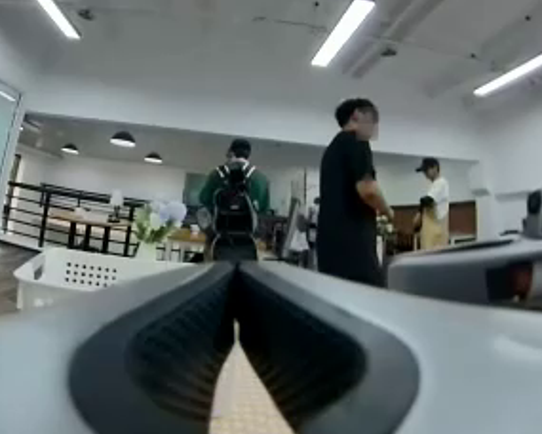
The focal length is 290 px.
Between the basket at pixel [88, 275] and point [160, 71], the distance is 12.9 ft.
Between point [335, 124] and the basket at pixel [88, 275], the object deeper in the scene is point [335, 124].
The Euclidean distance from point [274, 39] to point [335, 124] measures 5.2 ft.
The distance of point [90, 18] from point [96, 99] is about 5.3 ft.
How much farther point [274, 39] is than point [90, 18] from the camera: 5.4 ft.
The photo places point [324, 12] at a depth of 9.6 ft.
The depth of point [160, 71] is 11.6 ft.
